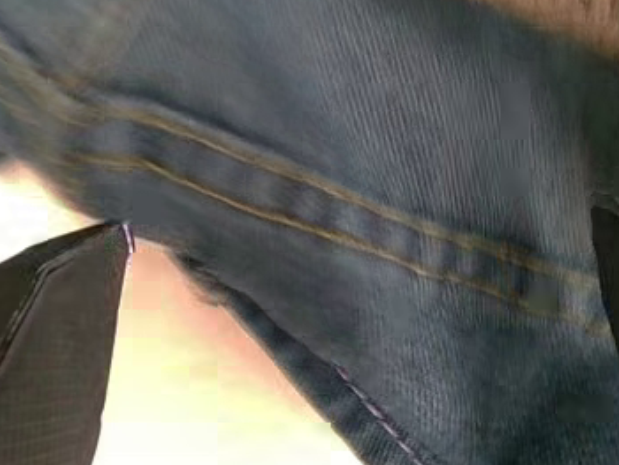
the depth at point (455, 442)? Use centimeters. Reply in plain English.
Point (455, 442) has a depth from the camera of 12 cm.
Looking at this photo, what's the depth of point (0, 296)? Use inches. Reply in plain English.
The camera is separated from point (0, 296) by 3 in.
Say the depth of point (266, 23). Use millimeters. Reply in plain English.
Point (266, 23) sits 109 mm from the camera.
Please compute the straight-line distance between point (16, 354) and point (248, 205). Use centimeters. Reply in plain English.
Point (248, 205) lies at a distance from point (16, 354) of about 6 cm.
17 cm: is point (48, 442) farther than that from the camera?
No.
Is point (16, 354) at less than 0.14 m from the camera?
Yes.
